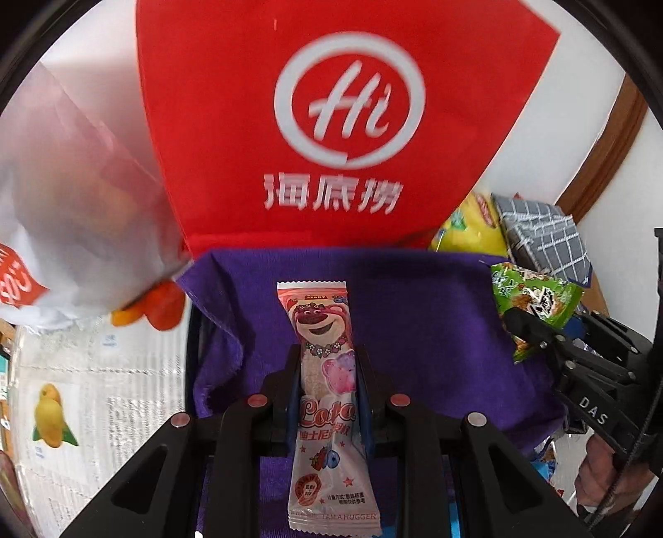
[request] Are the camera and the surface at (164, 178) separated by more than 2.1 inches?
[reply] Yes
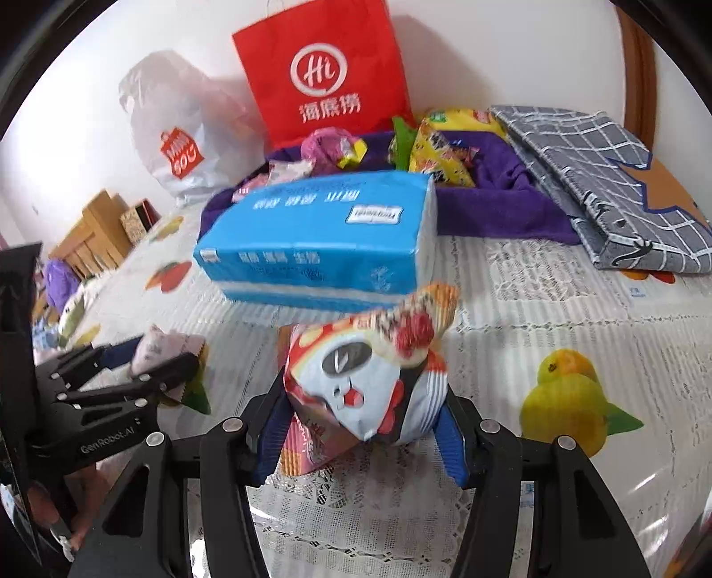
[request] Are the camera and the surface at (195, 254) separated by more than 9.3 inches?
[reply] No
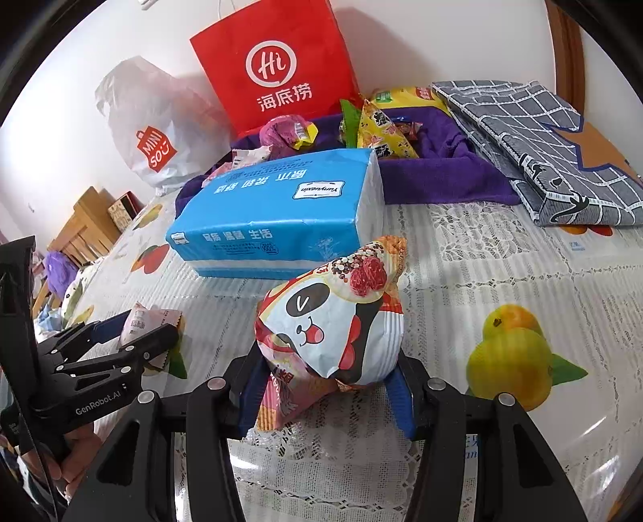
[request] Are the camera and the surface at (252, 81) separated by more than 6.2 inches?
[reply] Yes
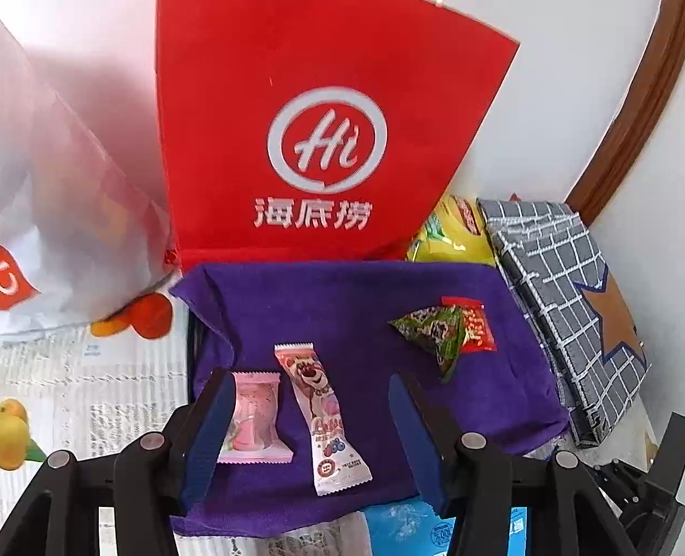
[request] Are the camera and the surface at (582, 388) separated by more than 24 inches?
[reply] No
